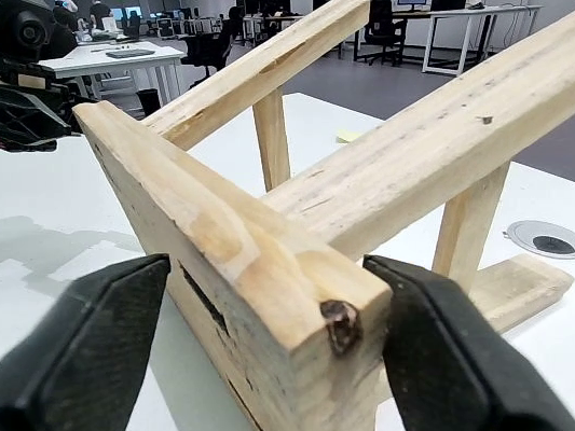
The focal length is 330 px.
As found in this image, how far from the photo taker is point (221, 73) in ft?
0.747

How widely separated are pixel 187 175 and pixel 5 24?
0.746ft

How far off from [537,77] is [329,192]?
0.088 meters

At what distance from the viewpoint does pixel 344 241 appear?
9.6 centimetres

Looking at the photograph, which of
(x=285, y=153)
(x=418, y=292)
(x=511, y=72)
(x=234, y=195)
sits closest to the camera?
(x=418, y=292)

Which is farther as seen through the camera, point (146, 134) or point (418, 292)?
point (146, 134)

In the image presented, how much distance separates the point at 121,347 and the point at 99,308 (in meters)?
0.011

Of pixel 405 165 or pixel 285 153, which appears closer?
pixel 405 165

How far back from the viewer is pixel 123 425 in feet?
0.210

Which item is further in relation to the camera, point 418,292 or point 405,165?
point 405,165

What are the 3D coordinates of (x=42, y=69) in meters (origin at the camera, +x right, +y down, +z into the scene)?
(-0.185, -0.110, 0.246)

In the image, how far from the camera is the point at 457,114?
0.408ft

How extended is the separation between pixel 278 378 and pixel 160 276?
0.151 feet

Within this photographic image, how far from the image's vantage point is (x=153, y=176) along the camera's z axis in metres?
0.112

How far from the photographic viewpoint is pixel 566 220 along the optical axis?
1.067 ft

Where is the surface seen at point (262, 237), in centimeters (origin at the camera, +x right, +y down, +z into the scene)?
(-0.6, 0.5, 7.8)

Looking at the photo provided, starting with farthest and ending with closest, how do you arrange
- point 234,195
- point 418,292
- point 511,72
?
1. point 511,72
2. point 234,195
3. point 418,292

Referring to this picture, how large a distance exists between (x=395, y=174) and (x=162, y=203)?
0.073 meters

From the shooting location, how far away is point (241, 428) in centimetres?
15.8

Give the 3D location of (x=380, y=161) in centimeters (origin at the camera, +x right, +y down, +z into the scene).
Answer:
(3.1, -1.8, 11.6)

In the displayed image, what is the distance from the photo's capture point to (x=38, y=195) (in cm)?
41.8

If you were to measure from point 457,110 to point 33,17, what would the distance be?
28.5cm

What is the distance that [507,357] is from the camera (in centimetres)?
5.4
